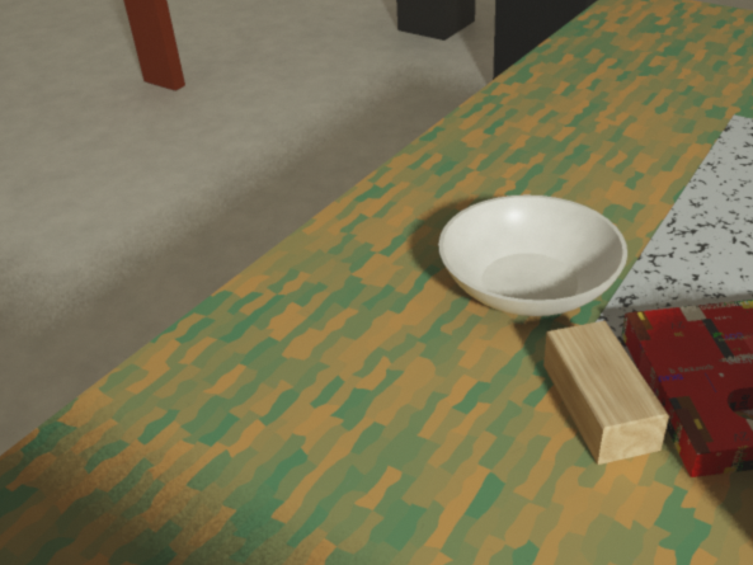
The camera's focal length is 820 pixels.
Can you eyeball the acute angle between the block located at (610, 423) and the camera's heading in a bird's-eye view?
9°

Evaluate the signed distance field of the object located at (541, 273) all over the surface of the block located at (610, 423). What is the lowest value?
1.9 cm

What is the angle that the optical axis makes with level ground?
37°

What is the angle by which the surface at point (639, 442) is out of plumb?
0°

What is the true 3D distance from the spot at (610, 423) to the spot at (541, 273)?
17.3 cm

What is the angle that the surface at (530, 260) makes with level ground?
0°

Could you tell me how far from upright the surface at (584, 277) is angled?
56°

